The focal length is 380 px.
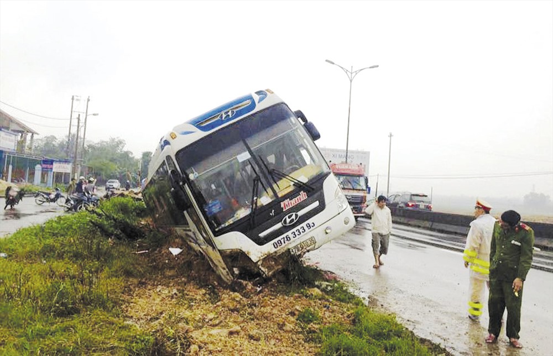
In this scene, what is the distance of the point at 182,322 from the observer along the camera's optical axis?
3963 mm

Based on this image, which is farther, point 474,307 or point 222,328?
point 474,307

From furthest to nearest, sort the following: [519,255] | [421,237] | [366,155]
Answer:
1. [366,155]
2. [421,237]
3. [519,255]

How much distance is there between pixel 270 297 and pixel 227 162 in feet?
7.02

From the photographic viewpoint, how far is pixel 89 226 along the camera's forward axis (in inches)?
366

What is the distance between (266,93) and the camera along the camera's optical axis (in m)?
6.61

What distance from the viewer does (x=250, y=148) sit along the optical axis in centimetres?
603

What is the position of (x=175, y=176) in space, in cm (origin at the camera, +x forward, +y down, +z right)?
(587, -2, -156)

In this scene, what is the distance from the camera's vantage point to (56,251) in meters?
7.01

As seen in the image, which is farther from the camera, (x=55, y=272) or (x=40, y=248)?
(x=40, y=248)

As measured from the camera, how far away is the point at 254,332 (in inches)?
153

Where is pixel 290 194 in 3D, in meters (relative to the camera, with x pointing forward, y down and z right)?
(5.95, 0.26, 0.21)

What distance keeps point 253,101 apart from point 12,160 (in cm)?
4207

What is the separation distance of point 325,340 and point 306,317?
0.63 meters

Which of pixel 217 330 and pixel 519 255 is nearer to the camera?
pixel 217 330

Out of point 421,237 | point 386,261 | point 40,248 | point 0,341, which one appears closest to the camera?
point 0,341

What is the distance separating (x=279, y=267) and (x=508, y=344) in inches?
121

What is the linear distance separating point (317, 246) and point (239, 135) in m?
2.16

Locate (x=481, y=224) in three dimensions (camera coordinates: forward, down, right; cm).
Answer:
(576, 71, 312)

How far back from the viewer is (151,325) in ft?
12.7

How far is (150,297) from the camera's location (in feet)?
16.2

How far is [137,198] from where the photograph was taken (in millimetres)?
15758

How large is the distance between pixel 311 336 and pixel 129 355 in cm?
178
